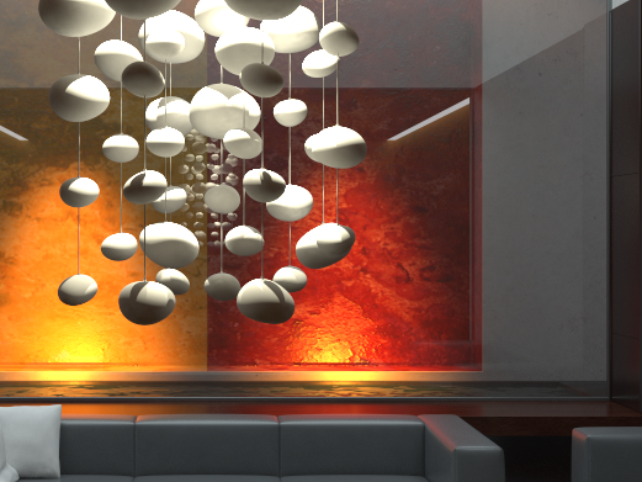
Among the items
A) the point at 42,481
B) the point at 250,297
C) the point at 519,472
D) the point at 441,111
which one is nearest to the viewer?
the point at 250,297

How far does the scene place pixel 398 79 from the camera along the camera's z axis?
685 centimetres

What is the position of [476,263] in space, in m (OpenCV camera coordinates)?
(0.95, 0.14, 6.91)

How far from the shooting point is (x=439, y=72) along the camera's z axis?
6.88 meters

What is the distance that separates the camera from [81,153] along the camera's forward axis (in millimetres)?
6649

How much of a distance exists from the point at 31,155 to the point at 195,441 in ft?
7.11

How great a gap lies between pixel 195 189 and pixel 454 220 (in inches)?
63.5

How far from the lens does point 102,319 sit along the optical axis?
6668 millimetres

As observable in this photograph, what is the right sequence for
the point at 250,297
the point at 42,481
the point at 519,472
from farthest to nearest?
the point at 519,472
the point at 42,481
the point at 250,297

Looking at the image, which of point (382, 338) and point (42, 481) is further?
point (382, 338)

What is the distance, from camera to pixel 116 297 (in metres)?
6.68

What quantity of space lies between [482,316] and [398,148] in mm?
1160

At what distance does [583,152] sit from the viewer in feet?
22.9

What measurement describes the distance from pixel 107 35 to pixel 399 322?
254cm

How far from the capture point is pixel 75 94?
2.08 metres

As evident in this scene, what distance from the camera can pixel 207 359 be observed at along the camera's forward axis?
6740 millimetres

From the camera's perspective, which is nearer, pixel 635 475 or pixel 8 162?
pixel 635 475

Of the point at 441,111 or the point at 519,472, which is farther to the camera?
the point at 441,111

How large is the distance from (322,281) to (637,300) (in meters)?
1.84

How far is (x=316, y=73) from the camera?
2.30m

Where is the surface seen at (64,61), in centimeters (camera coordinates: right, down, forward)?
(-158, -111, 663)

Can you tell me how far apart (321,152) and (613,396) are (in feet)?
17.2

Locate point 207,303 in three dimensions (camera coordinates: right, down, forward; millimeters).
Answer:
(-702, 389, 6737)
